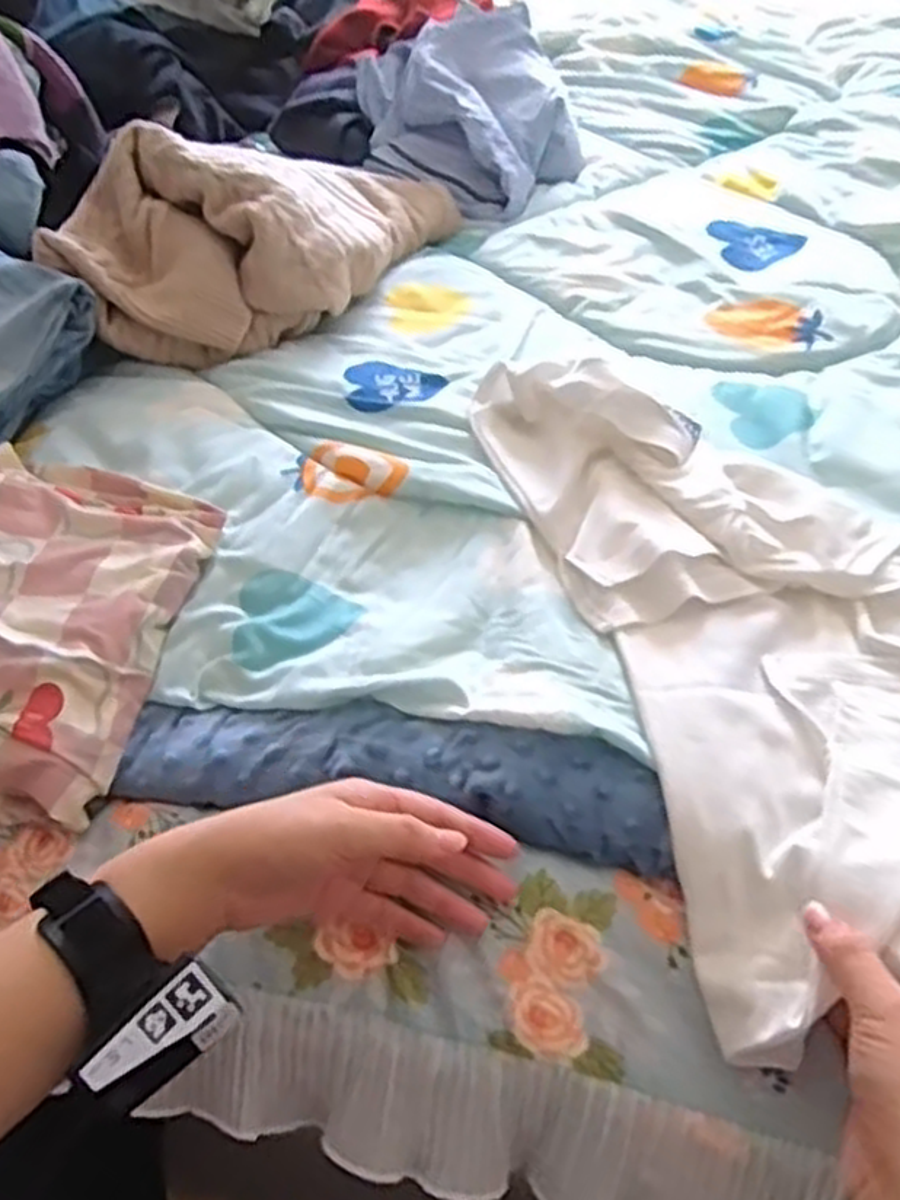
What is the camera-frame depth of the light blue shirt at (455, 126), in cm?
109.7
